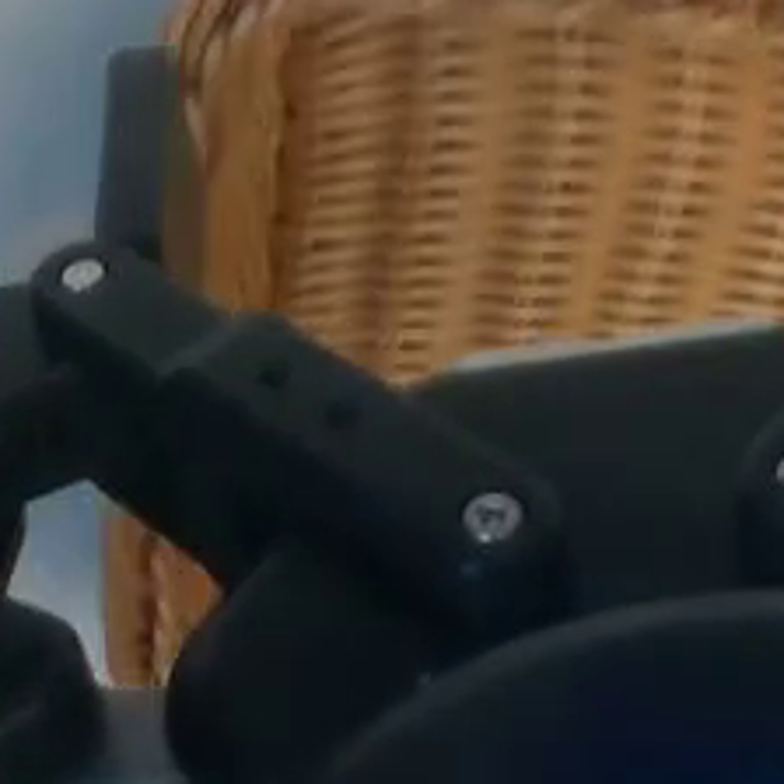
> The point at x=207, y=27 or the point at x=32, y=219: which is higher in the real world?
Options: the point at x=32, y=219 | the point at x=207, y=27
the point at x=207, y=27
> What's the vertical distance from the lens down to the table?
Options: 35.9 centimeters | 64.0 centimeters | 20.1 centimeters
35.9 centimeters
